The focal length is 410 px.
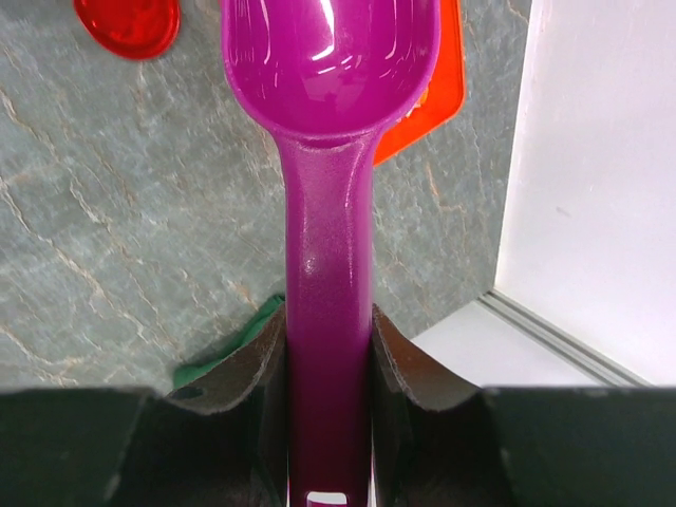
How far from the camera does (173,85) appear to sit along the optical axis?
0.315m

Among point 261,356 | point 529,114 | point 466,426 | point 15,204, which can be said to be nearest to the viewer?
point 466,426

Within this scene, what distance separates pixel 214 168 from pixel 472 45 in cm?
32.4

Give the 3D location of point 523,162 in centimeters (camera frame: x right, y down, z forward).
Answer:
(27.4, -13.5, 60.1)

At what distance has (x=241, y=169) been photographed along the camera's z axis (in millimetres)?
376

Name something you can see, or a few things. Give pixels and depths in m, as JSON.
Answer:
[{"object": "purple scoop", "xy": [327, 74], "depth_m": 0.110}]

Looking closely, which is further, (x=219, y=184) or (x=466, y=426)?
(x=219, y=184)

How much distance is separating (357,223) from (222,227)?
30.8 centimetres

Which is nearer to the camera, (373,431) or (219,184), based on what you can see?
(373,431)

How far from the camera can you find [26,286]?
32.0 cm

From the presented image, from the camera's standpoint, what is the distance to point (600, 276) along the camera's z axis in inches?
22.45

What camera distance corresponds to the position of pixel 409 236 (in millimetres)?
547

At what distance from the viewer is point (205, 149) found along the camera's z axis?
35.0 centimetres

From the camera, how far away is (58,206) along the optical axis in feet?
1.011

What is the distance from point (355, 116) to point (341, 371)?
65 mm

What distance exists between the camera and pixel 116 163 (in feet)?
1.040

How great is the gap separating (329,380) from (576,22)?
0.547 metres

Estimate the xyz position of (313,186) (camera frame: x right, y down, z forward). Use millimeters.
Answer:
(-6, -17, 103)
